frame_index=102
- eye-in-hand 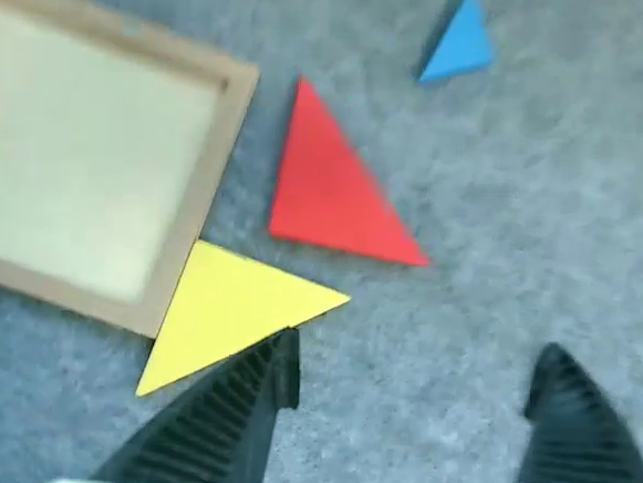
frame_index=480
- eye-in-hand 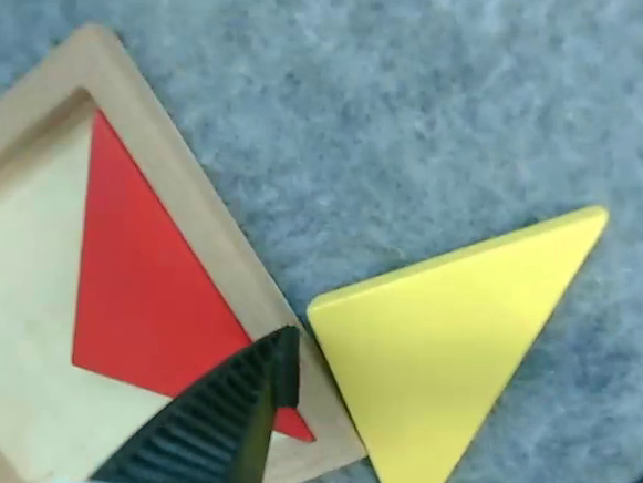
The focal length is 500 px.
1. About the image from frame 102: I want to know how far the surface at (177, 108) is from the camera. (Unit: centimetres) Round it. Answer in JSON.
{"result_cm": 21}
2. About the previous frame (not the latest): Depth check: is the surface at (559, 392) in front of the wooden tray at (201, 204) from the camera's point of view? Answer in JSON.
{"result": true}
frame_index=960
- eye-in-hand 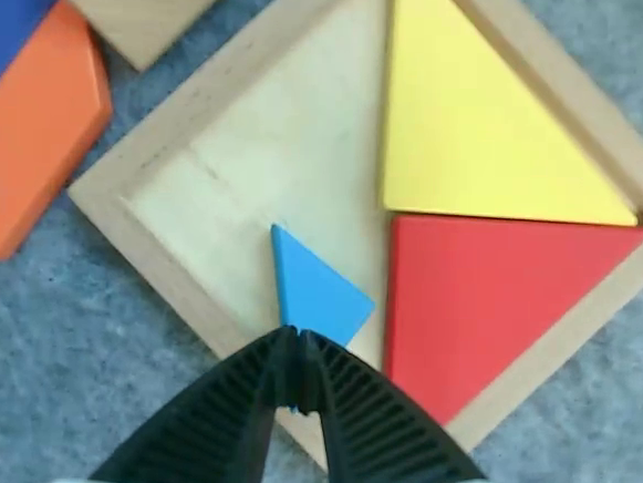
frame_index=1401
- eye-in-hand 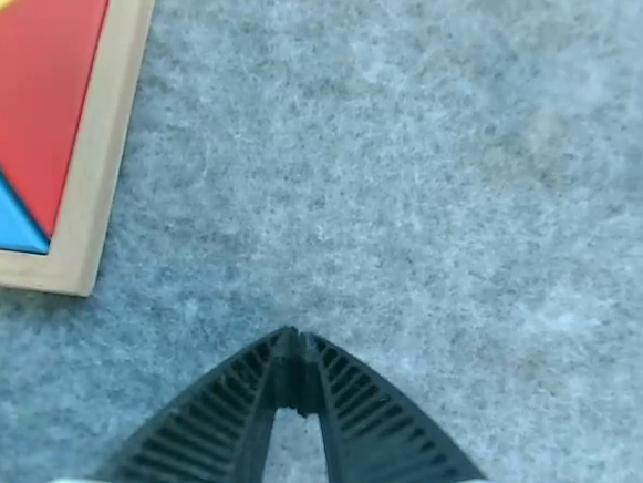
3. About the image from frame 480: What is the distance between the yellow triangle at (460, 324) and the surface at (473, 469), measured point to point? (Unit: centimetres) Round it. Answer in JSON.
{"result_cm": 5}
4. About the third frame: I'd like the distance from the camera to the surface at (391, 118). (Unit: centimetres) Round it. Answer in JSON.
{"result_cm": 13}
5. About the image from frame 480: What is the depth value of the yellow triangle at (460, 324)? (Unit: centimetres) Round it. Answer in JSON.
{"result_cm": 11}
